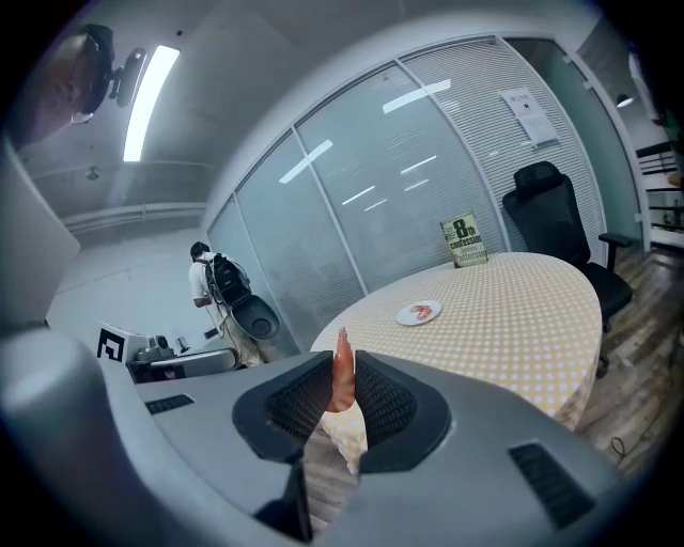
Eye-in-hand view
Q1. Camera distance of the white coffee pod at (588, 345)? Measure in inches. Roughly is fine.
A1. white coffee pod not found

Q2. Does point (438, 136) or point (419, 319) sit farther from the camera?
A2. point (438, 136)

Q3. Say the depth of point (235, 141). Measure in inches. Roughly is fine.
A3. ~58in

